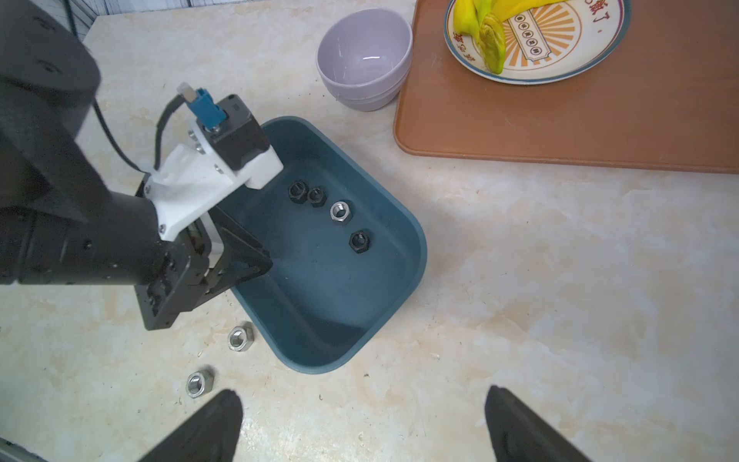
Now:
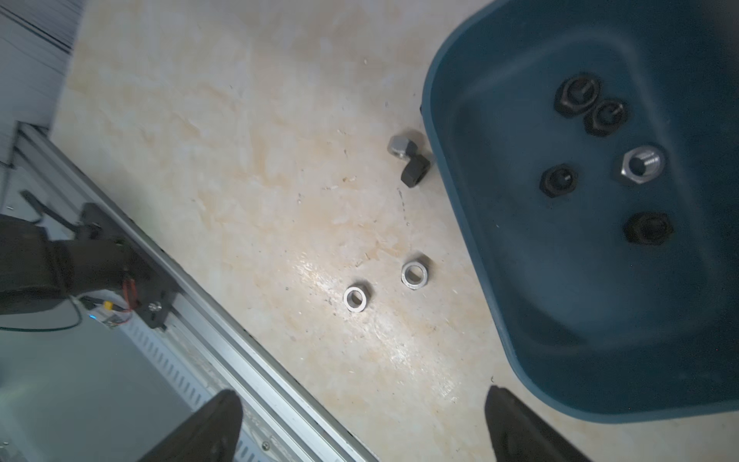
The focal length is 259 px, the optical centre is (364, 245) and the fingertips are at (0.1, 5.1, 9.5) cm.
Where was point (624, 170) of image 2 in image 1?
[332, 217]
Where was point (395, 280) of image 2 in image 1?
[230, 352]
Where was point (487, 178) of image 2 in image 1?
[272, 251]
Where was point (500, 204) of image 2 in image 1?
[284, 264]
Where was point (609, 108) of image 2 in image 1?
[315, 192]
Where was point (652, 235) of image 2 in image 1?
[358, 244]
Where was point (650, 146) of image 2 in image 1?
[339, 201]
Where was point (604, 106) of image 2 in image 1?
[312, 191]
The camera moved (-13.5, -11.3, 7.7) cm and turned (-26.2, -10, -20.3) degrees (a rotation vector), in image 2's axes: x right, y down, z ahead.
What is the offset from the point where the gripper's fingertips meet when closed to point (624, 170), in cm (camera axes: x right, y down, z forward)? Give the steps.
In image 1: (332, 217)
Lens distortion: small
Without the rotation = (332, 217) rotated by (26.2, 10, 20.3) degrees = (413, 81)
Shift in x = 413 - 624 = -211 px
Pixels from centre = 413 - 364 = 49 px
Depth = (focal length · move right - pixels from centre · move ahead) / shift = (259 · (-13.5) - 49 · 7.7) / (-211) = (-3496.5 - 377.3) / (-211) = -3873.8 / (-211) = 18.4 cm
Right of the camera ≈ 18.6 cm
Down from the camera ≈ -5.1 cm
From the fingertips = (right, down, depth) - fingertips = (18.6, -5.1, 18.4) - (0.1, 5.1, 9.5) = (18.5, -10.2, 8.9) cm
Would closing now pinch that exact spot? no
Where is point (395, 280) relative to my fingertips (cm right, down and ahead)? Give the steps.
In image 1: (230, 352)
Lens distortion: small
Without the rotation = (230, 352) rotated by (26.2, 10, 20.3) degrees = (281, 188)
Shift in x = 281 - 395 = -114 px
Pixels from centre = 281 - 364 = -83 px
Depth = (focal length · move right - pixels from centre · move ahead) / shift = (259 · (-13.5) - (-83) · 7.7) / (-114) = (-3496.5 - (-639.1)) / (-114) = -2857.4 / (-114) = 25.1 cm
Right of the camera ≈ 3.0 cm
Down from the camera ≈ 3.1 cm
From the fingertips = (right, down, depth) - fingertips = (3.0, 3.1, 25.1) - (0.1, 5.1, 9.5) = (2.9, -2.0, 15.6) cm
Would closing now pinch that exact spot? no
